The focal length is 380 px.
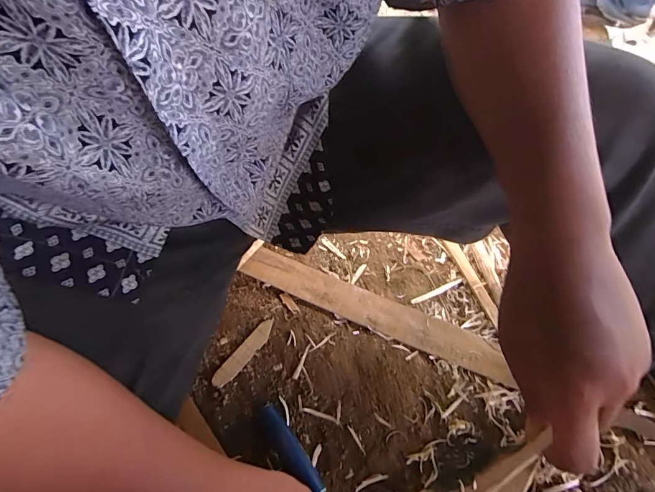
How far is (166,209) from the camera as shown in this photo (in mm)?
262

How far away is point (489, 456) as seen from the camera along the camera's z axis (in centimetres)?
44.7

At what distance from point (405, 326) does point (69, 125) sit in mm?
467

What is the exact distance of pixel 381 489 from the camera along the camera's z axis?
42.4cm

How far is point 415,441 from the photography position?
45.0 cm

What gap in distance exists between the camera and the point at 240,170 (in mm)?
292

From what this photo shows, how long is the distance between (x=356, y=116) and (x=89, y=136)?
0.236m

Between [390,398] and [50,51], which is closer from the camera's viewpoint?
[50,51]

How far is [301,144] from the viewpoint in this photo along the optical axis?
0.344 m

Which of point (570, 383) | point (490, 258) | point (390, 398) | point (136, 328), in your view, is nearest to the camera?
point (570, 383)

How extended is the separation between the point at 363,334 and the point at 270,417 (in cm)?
16.2

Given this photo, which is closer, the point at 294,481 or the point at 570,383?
the point at 570,383

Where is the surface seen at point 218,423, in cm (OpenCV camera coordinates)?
(-13.1, 21.4, 45.6)

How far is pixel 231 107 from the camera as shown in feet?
0.725

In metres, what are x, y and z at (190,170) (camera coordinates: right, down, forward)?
(-0.087, -0.048, 0.241)

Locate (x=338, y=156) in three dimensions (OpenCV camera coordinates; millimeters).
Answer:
(11, -88, 367)

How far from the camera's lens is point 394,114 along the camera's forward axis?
34.6 cm

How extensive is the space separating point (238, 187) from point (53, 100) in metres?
0.134

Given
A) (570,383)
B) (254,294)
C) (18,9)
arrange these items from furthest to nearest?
(254,294)
(570,383)
(18,9)

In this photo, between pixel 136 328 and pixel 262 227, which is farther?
pixel 262 227

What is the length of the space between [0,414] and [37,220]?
0.153 metres

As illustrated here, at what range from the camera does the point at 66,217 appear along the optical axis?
11.59 inches

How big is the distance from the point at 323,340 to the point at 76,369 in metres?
0.326
